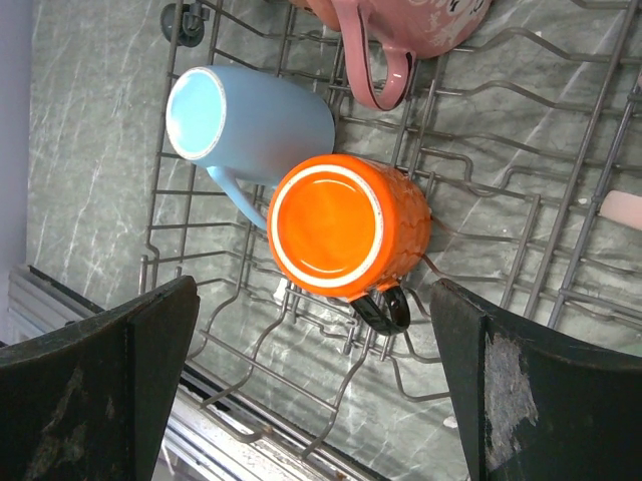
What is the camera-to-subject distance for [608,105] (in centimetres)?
23.1

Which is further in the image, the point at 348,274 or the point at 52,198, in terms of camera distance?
the point at 52,198

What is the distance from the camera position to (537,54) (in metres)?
0.25

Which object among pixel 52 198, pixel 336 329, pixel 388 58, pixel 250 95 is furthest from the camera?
pixel 52 198

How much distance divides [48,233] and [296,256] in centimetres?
53.3

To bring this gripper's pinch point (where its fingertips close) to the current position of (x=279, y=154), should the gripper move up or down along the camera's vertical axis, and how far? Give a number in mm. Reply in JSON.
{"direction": "up", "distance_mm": 74}

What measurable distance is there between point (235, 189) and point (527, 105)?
20.0cm

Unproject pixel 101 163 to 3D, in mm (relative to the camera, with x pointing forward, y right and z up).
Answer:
(499, -289, 94)

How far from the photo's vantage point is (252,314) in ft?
1.27

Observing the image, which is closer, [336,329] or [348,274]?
[348,274]

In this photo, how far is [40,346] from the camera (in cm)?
7.7

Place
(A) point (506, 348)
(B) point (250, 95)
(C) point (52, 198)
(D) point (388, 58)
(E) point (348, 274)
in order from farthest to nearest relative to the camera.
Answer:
(C) point (52, 198) → (D) point (388, 58) → (B) point (250, 95) → (E) point (348, 274) → (A) point (506, 348)

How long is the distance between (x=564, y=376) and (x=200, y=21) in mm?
321

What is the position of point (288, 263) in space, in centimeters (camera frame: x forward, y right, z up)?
(23.4, -2.4, -1.5)

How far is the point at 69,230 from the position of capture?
553 millimetres

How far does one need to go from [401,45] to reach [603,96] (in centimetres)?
12.3

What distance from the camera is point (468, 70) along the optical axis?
26.9 centimetres

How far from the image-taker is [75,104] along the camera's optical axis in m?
0.52

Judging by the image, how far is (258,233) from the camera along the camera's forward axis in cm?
37.3

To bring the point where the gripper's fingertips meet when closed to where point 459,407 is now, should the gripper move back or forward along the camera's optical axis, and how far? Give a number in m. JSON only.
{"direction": "back", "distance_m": 0.029}

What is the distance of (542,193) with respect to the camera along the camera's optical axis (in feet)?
0.83

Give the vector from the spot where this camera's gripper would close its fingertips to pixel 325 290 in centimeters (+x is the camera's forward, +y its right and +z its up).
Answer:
(7.7, 0.1, -1.3)

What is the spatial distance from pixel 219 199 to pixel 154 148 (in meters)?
0.12

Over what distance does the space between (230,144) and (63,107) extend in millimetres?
438

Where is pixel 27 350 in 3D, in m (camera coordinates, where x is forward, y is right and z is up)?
(0.073, -0.056, -0.021)

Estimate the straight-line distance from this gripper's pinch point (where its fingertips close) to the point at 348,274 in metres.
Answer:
0.07

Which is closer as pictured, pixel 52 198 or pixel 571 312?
pixel 571 312
